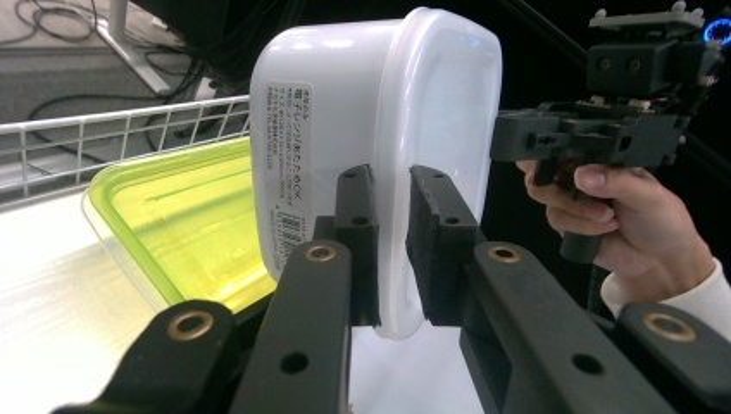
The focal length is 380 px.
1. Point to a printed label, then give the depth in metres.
287,163, 0.164 m
